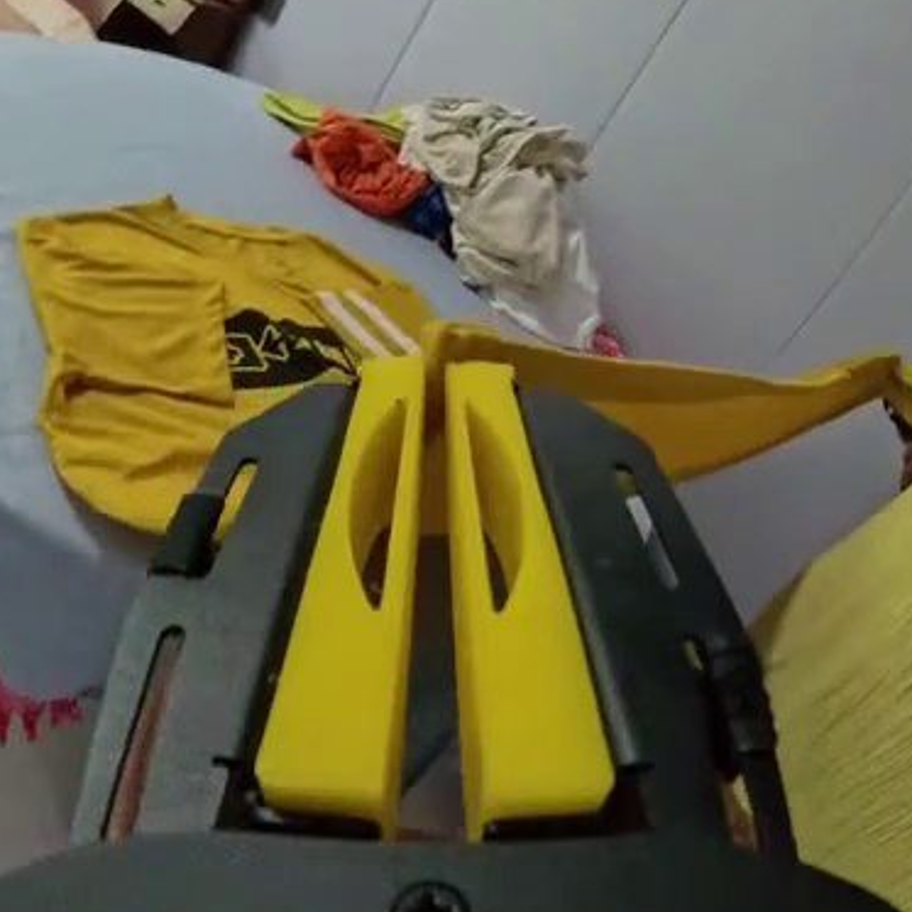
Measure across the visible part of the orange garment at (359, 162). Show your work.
Actual size ≈ 25.3 cm
Opposite edges: (318, 124), (407, 208)
Size in the image = √((407 − 318)² + (208 − 124)²) = 122 px
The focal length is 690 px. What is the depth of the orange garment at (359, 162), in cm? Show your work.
Depth = focal length × actual size / size in the image = 690 × 25.3 / 122 = 143.1 cm
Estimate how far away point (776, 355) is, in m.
1.501
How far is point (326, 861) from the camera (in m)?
0.050
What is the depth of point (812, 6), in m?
1.277
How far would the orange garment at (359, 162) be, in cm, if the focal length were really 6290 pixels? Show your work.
Depth = focal length × actual size / size in the image = 6290 × 25.3 / 122 = 1304.4 cm
